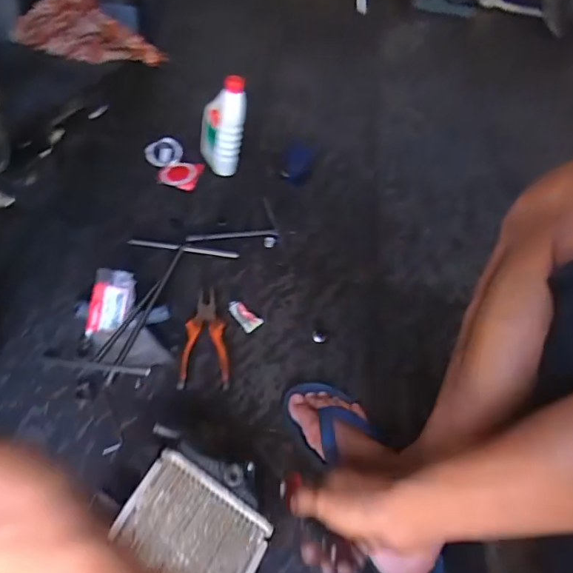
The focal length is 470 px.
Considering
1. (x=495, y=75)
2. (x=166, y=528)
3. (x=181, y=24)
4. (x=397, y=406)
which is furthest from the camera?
(x=495, y=75)

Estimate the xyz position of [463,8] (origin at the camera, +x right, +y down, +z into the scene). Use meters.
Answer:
(0.579, -0.926, 1.604)

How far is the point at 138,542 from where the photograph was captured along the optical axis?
462 mm

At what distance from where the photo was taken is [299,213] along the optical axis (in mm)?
900

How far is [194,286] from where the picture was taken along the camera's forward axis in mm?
761

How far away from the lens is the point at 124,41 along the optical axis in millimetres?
652

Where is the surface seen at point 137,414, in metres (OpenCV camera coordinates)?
(-0.203, 0.172, 0.619)

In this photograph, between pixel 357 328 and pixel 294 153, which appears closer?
pixel 357 328

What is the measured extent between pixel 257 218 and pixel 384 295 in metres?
0.262

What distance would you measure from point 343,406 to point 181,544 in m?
0.274

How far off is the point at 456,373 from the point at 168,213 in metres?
0.542

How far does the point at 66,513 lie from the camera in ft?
0.679

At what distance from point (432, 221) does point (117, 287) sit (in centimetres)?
60.8

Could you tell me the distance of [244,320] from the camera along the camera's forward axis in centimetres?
73.0

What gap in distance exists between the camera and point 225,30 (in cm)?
127.3

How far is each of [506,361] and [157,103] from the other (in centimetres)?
88.8

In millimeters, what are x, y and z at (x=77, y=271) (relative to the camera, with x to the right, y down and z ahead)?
(-341, -24, 722)

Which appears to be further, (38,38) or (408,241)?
(408,241)

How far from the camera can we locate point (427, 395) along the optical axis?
2.359 feet

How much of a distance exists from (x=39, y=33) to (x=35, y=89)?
7.6 centimetres

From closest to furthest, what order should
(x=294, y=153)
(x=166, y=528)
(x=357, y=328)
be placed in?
(x=166, y=528)
(x=357, y=328)
(x=294, y=153)

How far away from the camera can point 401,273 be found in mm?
862

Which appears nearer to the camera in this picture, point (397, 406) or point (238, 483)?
point (238, 483)
